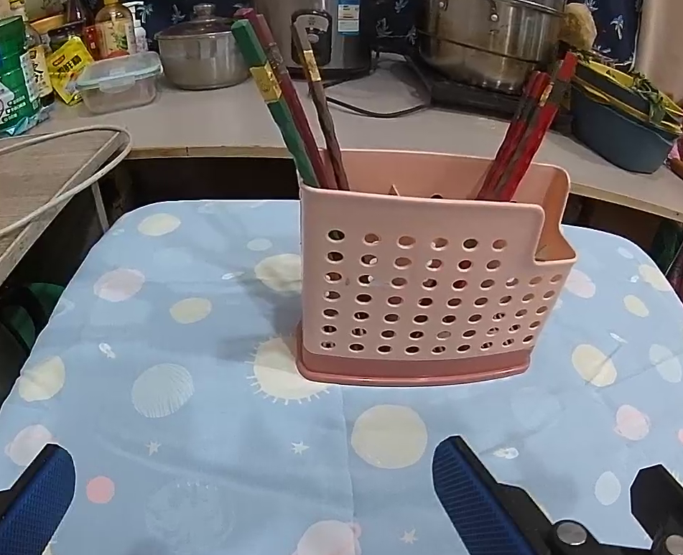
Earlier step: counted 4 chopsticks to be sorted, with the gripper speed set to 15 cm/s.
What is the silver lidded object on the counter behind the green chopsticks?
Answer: A cooking pot
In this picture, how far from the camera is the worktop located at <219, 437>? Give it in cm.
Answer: 26.2 cm.
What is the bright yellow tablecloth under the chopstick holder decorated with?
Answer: The tablecloth is light blue, not yellow, and it is decorated with shells, stars and round shapes.
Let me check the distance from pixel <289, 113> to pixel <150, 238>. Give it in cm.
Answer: 29.6 cm.
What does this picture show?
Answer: A pink perforated holder with chopsticks in it stands on a table with a light blue patterned cloth, with a cluttered kitchen counter behind it.
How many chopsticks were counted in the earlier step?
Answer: 4 chopsticks
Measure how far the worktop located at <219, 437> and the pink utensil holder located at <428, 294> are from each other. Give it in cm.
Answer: 15.9 cm.
